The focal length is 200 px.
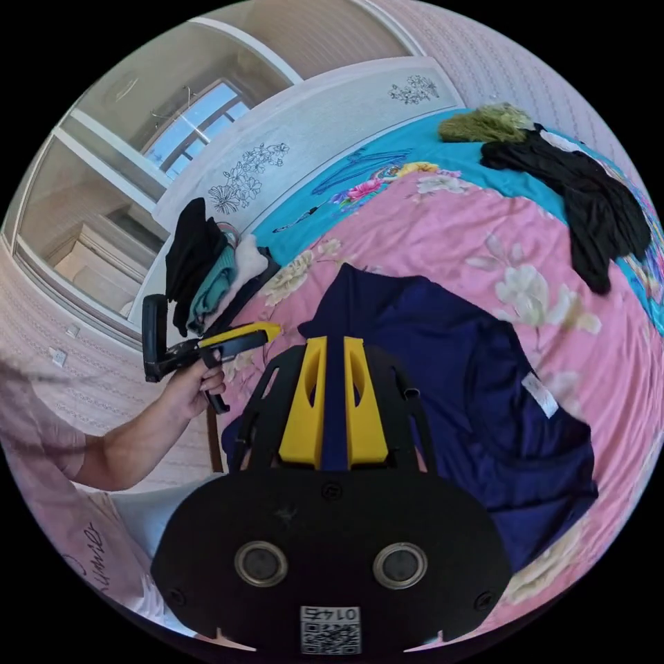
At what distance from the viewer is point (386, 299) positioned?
0.874ft

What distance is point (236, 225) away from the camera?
0.736 meters

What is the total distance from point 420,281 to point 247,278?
1.359 feet

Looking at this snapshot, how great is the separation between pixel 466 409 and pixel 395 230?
308 millimetres

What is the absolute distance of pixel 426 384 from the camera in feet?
0.652

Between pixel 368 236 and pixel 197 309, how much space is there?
42.5 centimetres

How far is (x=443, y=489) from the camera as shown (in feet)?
0.135

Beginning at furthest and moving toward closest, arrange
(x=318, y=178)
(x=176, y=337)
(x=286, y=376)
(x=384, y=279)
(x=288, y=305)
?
(x=176, y=337), (x=318, y=178), (x=288, y=305), (x=384, y=279), (x=286, y=376)

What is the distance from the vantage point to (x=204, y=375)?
8.70 inches

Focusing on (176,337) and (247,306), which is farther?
(176,337)

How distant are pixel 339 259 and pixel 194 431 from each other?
4.761 ft

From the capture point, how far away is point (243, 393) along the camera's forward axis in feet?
1.181

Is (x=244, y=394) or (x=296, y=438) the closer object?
(x=296, y=438)

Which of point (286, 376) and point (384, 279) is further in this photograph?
point (384, 279)

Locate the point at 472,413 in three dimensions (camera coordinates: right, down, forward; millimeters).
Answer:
(147, 77, 161)

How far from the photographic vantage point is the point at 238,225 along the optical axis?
0.738 meters

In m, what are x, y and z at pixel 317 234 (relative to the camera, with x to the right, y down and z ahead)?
(-0.034, -0.281, 0.483)

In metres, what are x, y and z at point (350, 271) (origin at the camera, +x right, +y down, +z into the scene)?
(0.036, -0.118, 0.329)

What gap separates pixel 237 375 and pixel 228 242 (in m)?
0.345

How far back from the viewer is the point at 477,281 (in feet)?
0.658

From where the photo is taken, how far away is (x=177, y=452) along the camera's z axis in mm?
861

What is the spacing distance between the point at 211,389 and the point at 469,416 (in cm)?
31.5

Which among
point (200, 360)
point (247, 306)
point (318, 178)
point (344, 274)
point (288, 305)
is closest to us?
point (200, 360)
